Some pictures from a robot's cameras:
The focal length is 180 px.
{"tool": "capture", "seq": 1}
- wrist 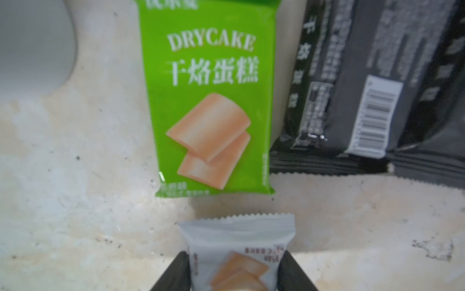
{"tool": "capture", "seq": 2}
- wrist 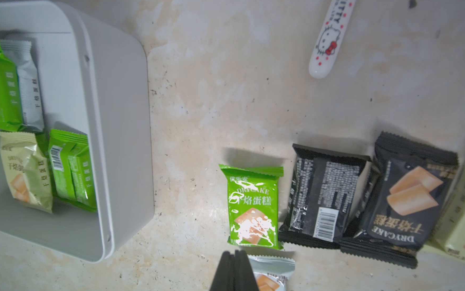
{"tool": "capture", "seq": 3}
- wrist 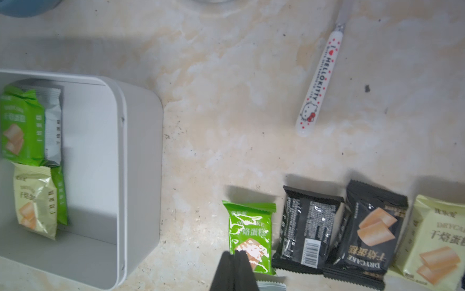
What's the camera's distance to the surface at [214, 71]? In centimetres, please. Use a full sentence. The distance between the lens and the surface at [214, 71] is 17.7 cm.
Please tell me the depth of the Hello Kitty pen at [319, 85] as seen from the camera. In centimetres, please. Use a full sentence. Looking through the camera, the Hello Kitty pen at [319, 85] is about 14.9 cm away.
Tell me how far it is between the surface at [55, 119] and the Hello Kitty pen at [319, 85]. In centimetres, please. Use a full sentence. A string stretched from the surface at [55, 119] to the Hello Kitty pen at [319, 85] would measure 28.8 cm.
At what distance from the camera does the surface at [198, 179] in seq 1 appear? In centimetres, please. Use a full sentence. The camera sees the surface at [198, 179] in seq 1 at a depth of 6.8 cm.
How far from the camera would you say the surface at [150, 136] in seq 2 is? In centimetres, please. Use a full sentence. The range from the camera to the surface at [150, 136] in seq 2 is 17.9 cm.
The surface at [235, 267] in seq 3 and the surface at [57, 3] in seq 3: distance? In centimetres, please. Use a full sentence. A straight line from the surface at [235, 267] in seq 3 to the surface at [57, 3] in seq 3 would be 30.0 cm long.
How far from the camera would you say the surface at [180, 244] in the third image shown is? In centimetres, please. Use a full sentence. Looking through the camera, the surface at [180, 244] in the third image shown is about 21.1 cm away.
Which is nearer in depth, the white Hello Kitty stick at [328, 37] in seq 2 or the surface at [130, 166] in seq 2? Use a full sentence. Out of the white Hello Kitty stick at [328, 37] in seq 2 and the surface at [130, 166] in seq 2, closest to the camera is the white Hello Kitty stick at [328, 37] in seq 2.
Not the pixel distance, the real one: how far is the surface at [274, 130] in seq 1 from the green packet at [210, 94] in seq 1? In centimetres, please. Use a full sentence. From the surface at [274, 130] in seq 1 to the green packet at [210, 94] in seq 1 it is 3.2 cm.
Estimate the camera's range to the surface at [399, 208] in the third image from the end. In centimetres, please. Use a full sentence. The distance between the lens and the surface at [399, 208] in the third image from the end is 9.1 cm.
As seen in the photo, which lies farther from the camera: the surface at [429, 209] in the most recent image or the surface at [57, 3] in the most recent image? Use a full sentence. Comparing the surface at [57, 3] in the most recent image and the surface at [429, 209] in the most recent image, the more distant object is the surface at [57, 3] in the most recent image.
